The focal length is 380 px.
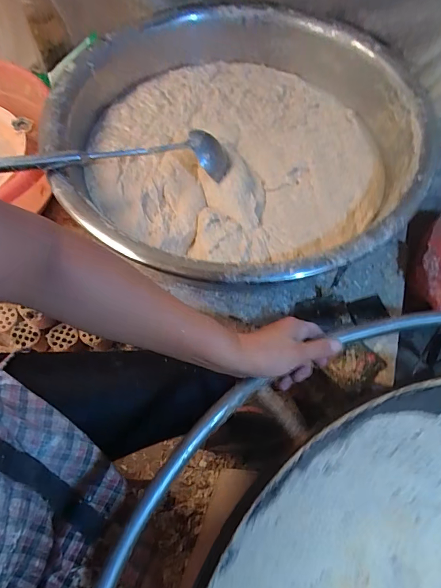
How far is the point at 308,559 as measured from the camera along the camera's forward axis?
296mm

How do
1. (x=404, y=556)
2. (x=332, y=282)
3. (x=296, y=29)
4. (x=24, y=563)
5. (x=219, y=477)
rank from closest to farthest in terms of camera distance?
(x=404, y=556) → (x=24, y=563) → (x=332, y=282) → (x=296, y=29) → (x=219, y=477)

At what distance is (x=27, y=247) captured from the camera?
322 millimetres

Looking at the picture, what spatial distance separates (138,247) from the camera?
512mm

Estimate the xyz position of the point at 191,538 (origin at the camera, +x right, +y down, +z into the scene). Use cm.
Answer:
(-8.3, 69.7, 99.8)

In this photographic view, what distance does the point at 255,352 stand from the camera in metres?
0.390

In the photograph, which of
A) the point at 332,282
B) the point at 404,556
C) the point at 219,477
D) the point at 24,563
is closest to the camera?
the point at 404,556

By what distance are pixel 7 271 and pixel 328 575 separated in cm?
37.7

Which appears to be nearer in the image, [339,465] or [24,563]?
[339,465]

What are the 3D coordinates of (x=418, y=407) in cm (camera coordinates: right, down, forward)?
(19.8, 11.4, 36.0)

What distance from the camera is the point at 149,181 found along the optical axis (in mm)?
670

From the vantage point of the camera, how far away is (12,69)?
76.1 centimetres

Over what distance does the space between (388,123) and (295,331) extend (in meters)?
0.497

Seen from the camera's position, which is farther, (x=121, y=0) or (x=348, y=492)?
(x=121, y=0)

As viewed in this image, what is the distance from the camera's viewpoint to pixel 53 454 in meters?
0.446

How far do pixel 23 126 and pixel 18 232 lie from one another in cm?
54.3

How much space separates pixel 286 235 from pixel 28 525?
0.529 meters

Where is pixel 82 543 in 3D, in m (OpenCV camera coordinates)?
(-0.185, 0.334, 0.471)

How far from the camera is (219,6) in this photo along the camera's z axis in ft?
2.668

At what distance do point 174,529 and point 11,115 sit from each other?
105.9 centimetres

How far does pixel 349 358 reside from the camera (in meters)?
0.602

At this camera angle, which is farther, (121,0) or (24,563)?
(121,0)

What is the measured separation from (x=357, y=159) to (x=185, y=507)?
3.281 feet
